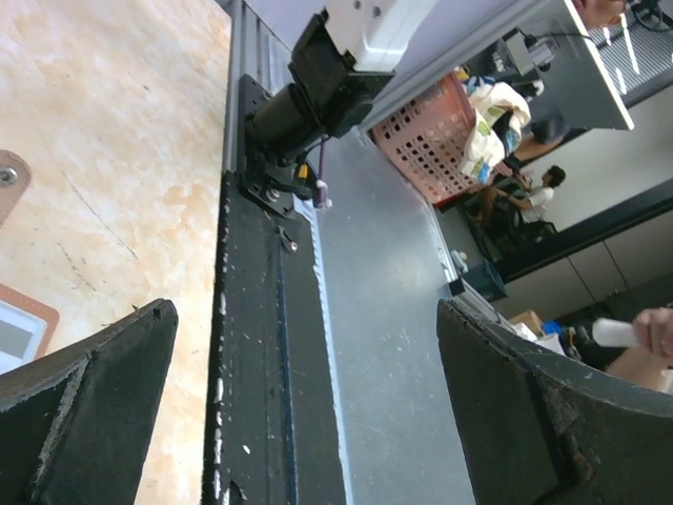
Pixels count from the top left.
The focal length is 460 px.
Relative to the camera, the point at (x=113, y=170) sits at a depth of 29 centimeters.
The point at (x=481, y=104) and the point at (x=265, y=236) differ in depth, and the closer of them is the point at (x=265, y=236).
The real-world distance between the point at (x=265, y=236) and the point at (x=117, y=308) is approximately 18 centimeters.
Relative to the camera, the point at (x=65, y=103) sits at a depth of 28 centimeters.
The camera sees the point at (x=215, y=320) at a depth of 31 centimeters.
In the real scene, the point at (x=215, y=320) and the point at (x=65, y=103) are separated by 17 centimeters, point to point.
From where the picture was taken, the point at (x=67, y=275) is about 23 centimeters away.
